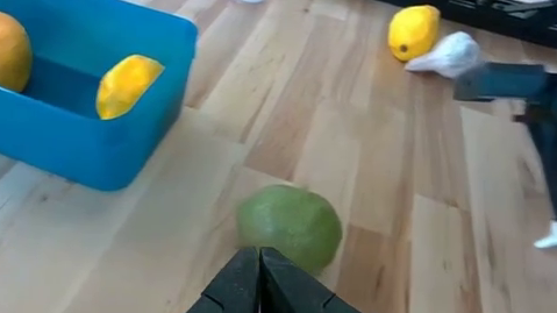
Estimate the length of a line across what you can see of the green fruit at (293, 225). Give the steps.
Actual size ≈ 5.9 cm
Edges: (241, 203), (338, 244)
Size in the image = √((338 - 241)² + (244 - 203)²) = 105 px
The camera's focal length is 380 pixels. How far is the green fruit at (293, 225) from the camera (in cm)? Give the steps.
Depth = focal length · actual size / size in the image = 380 · 5.9 / 105 = 21.4 cm
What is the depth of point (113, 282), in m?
0.208
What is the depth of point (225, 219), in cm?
24.5
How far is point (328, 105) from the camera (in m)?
0.337
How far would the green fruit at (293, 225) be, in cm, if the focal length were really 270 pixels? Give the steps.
Depth = focal length · actual size / size in the image = 270 · 5.9 / 105 = 15.2 cm
